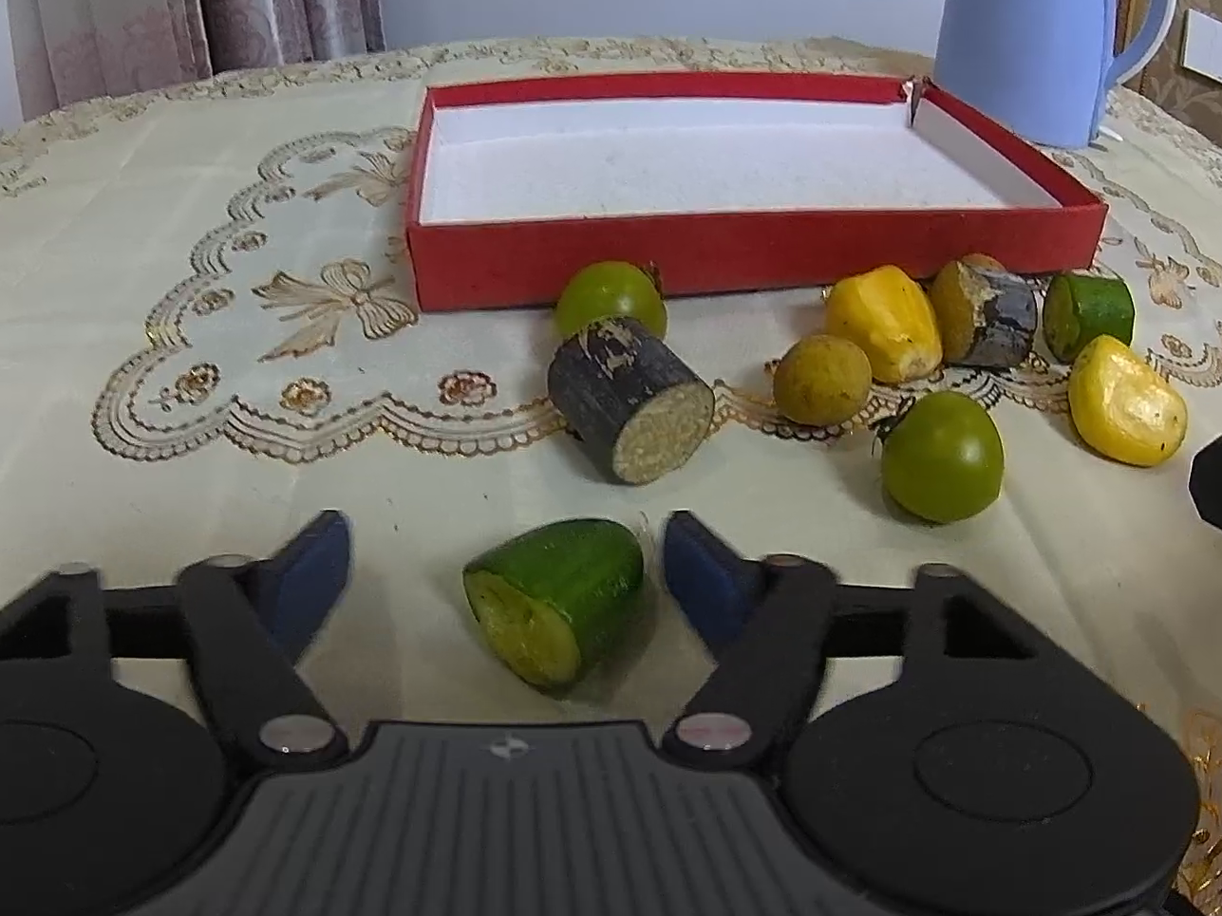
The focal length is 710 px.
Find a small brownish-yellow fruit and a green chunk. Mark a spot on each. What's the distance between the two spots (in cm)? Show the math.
Small brownish-yellow fruit: at (821, 384), depth ≈ 18.4 cm
Green chunk: at (552, 599), depth ≈ 13.2 cm
Gap in the image plane ≈ 8.8 cm
Depth gap = 18.4 - 13.2 = 5.2 cm
Distance = √(gap in the image plane² + depth gap²) = √(8.8² + 5.2²) = 10.2 cm
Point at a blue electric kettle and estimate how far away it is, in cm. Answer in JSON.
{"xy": [1026, 25], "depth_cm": 37.5}
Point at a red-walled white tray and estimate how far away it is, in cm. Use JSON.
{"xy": [731, 183], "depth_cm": 32.8}
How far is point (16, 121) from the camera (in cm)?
77.9
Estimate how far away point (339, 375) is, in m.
0.230
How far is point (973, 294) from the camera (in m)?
0.196
